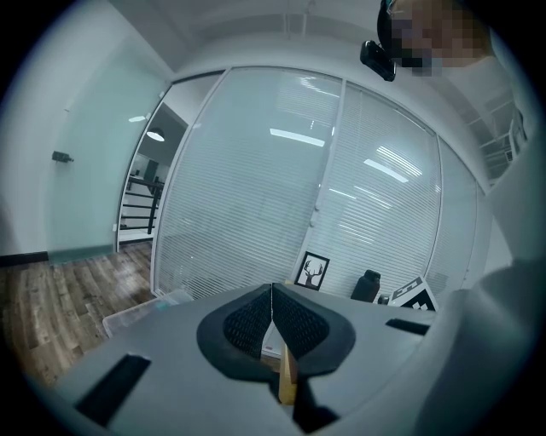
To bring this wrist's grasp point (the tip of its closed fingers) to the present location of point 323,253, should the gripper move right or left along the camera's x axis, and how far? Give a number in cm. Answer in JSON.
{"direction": "right", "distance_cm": 29.9}

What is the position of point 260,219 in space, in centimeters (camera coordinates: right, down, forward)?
(-7.6, 0.6, 78.5)

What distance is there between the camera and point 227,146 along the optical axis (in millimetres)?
811

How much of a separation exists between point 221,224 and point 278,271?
0.479m

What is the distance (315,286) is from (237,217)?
0.642 m

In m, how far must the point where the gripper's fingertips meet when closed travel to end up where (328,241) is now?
0.709

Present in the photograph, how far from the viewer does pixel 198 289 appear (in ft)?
2.800

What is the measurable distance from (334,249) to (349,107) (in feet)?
3.454

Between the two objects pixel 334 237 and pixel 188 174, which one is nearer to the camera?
pixel 334 237

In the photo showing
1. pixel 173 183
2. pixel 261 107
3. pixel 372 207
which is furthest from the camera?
pixel 173 183

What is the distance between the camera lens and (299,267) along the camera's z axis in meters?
0.737

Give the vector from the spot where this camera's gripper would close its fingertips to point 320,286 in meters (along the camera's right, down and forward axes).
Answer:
(0.276, 0.358, 0.586)

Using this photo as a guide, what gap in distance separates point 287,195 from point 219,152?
0.574 m

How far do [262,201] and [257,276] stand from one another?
1.588ft

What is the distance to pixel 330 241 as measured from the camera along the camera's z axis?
0.732 meters

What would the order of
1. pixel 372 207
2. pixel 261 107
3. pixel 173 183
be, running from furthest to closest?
pixel 173 183 > pixel 261 107 > pixel 372 207

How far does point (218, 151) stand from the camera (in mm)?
819

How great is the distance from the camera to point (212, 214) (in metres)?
0.826

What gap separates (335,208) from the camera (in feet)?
2.390

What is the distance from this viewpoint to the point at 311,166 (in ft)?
2.447

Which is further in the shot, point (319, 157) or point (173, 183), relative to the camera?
point (173, 183)

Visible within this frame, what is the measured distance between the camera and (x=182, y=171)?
861mm

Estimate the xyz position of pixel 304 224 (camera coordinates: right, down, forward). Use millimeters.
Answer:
(185, 36, 754)

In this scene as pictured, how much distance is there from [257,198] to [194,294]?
91.5 centimetres

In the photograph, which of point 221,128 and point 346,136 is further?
point 221,128

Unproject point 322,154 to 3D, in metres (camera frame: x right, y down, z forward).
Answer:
(0.315, -0.406, 0.737)

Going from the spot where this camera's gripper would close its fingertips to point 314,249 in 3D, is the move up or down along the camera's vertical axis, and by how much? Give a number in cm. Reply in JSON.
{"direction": "down", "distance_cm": 13.2}
